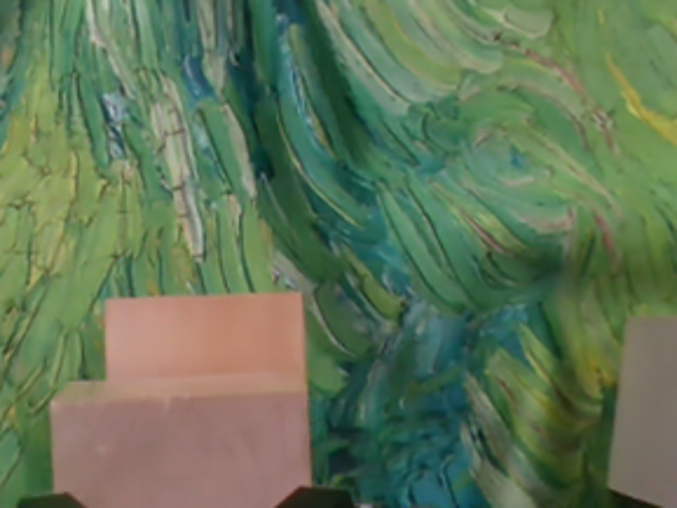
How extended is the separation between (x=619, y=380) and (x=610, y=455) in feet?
0.084

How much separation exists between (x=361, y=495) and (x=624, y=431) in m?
0.090

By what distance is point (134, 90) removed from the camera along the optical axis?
0.359m

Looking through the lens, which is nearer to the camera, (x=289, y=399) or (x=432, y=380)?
(x=289, y=399)

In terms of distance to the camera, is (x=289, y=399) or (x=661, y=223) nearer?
(x=289, y=399)

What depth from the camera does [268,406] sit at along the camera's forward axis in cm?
24.3

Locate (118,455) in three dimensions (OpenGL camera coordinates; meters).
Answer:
(-0.050, -0.046, -0.237)

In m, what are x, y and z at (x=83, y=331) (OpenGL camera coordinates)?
(-0.086, -0.026, -0.352)

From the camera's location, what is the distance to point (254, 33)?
13.90 inches

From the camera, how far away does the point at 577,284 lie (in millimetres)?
372

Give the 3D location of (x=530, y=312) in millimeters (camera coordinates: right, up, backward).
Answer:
(64, -20, -371)

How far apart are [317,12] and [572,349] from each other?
0.478 feet

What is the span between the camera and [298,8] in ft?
1.173

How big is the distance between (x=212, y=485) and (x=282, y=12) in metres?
0.171

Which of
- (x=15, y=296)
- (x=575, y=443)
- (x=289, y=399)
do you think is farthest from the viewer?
(x=575, y=443)

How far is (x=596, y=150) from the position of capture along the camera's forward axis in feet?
1.260

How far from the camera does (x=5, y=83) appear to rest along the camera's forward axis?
0.351 meters

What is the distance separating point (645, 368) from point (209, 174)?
15.7 cm

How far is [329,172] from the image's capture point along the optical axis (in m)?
0.350

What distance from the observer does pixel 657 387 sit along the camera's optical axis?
353 mm

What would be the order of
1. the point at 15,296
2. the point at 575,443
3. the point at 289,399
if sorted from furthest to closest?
the point at 575,443
the point at 15,296
the point at 289,399

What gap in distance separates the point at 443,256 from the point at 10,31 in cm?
16.6
